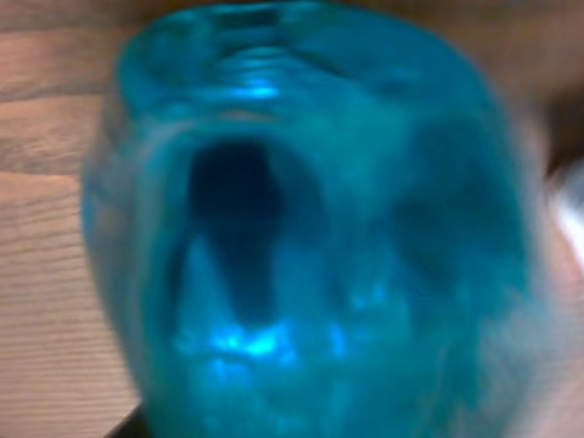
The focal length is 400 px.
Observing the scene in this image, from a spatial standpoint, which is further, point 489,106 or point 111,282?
point 111,282

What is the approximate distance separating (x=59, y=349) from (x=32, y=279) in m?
0.03

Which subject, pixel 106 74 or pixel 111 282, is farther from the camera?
pixel 111 282

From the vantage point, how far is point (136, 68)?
0.08 meters

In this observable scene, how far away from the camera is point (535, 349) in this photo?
0.399ft

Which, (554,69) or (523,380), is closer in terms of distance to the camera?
(554,69)

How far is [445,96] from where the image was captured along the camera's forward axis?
0.08 metres

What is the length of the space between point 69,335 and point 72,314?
0.01 m

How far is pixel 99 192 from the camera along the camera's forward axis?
0.327 feet

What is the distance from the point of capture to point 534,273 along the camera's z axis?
106mm

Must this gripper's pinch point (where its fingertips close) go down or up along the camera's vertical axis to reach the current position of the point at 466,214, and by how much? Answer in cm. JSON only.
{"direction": "up", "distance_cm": 3.5}

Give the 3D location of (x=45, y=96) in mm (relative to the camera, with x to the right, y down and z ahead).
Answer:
(-58, -29, 90)

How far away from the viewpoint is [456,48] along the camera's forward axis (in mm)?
82

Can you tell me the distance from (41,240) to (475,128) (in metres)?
0.12

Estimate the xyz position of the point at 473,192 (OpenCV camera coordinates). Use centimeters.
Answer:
(4.1, -0.6, 9.0)

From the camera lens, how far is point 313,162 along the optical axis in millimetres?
81

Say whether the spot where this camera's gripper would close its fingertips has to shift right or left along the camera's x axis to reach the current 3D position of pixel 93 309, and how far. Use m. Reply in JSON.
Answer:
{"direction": "left", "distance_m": 0.059}

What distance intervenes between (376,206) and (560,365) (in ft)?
0.30

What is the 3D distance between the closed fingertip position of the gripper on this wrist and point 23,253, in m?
0.08

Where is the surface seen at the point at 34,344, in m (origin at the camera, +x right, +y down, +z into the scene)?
(-0.090, 0.044, 0.133)

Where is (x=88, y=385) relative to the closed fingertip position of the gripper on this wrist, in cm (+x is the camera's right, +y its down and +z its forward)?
(-7.1, 2.7, 4.8)

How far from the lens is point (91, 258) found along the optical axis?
0.11m

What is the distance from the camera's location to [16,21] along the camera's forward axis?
0.08m
